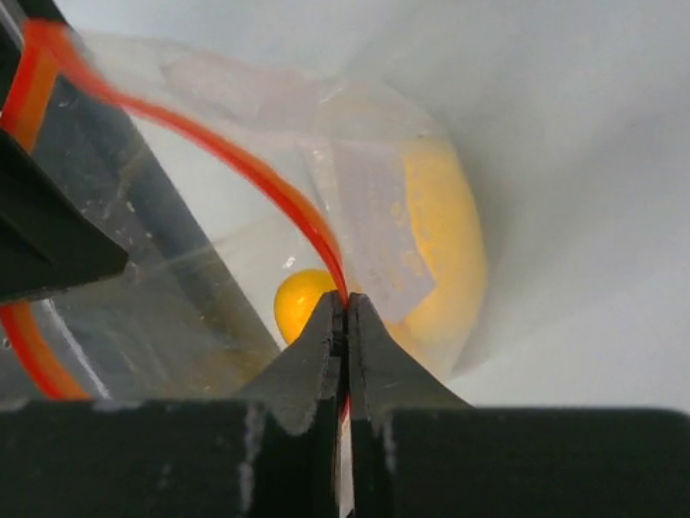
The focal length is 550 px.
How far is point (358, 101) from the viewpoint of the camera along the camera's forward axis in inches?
14.68

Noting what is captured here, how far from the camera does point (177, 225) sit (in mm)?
436

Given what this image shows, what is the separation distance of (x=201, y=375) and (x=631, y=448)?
1.458 ft

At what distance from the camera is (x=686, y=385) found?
1.150ft

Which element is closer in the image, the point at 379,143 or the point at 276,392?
the point at 276,392

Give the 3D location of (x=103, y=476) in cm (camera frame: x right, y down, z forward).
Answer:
(-1.5, 1.3, 3.4)

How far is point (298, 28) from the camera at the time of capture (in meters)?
0.38

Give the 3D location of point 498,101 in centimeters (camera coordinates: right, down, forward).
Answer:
(9.8, -10.1, 35.1)

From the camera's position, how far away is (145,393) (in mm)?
464

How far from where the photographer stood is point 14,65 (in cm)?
44.5

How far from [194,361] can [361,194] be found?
197mm

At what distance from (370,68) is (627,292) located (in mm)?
221

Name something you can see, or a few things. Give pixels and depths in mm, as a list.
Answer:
- bag [198, 215]: 429 mm

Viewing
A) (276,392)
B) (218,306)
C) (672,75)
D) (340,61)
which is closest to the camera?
(276,392)

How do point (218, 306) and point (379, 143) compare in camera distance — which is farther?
point (218, 306)

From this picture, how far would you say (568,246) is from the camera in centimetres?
35.5

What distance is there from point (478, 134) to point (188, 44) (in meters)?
0.22

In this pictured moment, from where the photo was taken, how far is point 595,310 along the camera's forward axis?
0.36m
